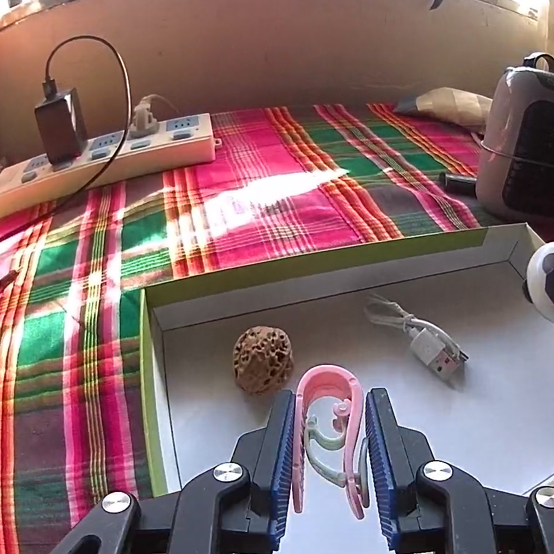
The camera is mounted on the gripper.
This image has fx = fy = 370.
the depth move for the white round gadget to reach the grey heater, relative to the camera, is farther
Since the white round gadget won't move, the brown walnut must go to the right in the image to meet it.
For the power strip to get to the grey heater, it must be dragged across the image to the right.
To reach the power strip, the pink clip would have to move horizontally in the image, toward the left.
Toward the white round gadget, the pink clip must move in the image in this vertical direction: up.
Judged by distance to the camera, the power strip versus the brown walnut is farther.
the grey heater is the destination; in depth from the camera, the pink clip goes farther
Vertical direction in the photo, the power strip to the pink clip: down.
